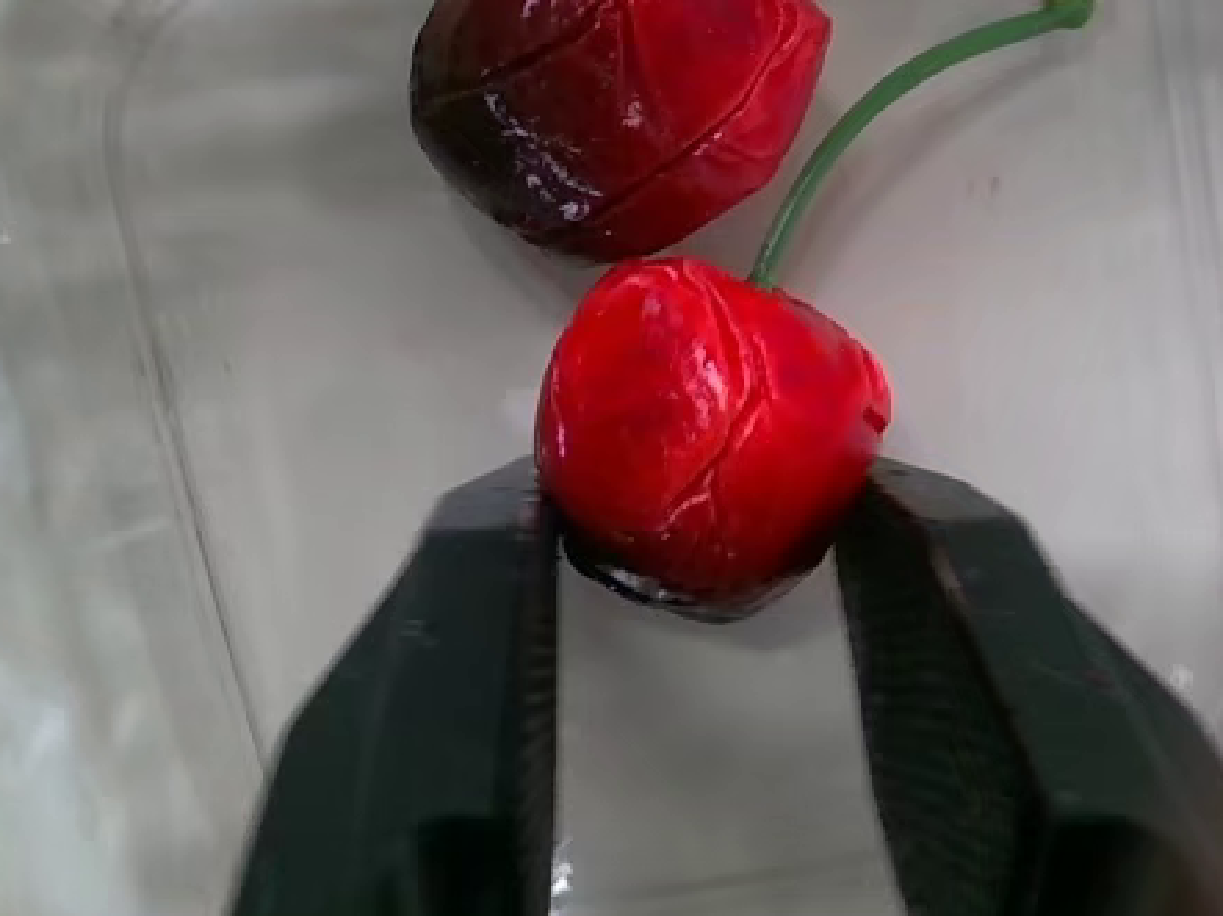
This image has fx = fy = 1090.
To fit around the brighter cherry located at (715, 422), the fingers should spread 27mm.
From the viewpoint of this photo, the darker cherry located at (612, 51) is 84mm away.
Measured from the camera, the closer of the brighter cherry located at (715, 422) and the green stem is the brighter cherry.
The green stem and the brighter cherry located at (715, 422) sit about 44mm from each other.
